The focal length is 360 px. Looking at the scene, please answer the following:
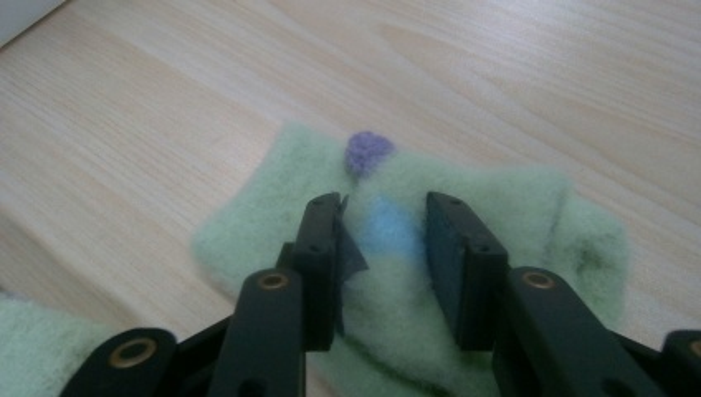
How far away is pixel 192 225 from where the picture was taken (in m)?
0.126

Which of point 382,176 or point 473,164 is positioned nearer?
point 382,176

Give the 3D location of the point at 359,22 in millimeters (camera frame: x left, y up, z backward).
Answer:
(-4, 79, -160)

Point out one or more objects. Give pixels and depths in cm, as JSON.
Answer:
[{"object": "pale green fleecy cloth", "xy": [515, 205], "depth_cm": 9.8}]

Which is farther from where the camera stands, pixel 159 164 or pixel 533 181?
pixel 159 164

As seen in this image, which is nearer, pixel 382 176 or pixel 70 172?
pixel 382 176

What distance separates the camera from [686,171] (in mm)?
124

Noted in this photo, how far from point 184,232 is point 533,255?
0.362ft

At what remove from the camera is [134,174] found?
136mm

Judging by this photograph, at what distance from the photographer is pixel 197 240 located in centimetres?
12.4

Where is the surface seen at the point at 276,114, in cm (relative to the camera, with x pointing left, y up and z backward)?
(2.9, 3.3, -14.3)

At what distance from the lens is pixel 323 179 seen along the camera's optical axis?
0.121 meters

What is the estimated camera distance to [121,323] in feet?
0.376

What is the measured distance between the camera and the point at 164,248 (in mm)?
124

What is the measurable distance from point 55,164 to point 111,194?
29 millimetres

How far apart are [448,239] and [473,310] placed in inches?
0.63

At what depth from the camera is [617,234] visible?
115 millimetres

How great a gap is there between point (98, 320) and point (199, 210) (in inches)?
1.82
